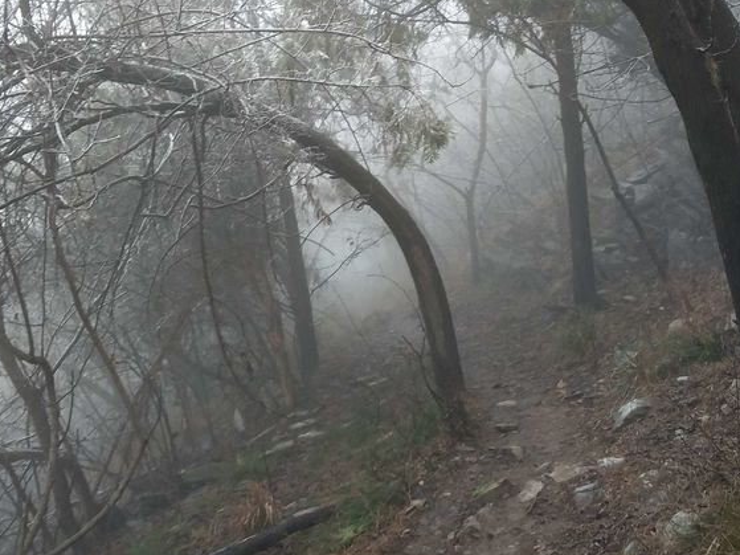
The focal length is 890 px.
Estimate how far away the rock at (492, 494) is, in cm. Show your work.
Endpoints: (473, 502), (510, 482)
True size ≈ 28.8 cm
Size in pixels = √((510 − 473)² + (502 − 482)²) = 42 px
Distance from the camera = focal length × true size / size in pixels = 890 × 28.8 / 42 = 610.3 cm
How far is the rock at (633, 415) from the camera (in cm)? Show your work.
Endpoints: (613, 423), (648, 403)
True size ≈ 30.6 cm
Size in pixels = √((648 − 613)² + (423 − 403)²) = 40 px
Distance from the camera = focal length × true size / size in pixels = 890 × 30.6 / 40 = 680.9 cm
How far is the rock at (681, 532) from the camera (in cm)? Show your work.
Endpoints: (679, 510), (679, 547)
True size ≈ 18.1 cm
Size in pixels = 547 − 510 = 37 px
Distance from the camera = focal length × true size / size in pixels = 890 × 18.1 / 37 = 435.4 cm
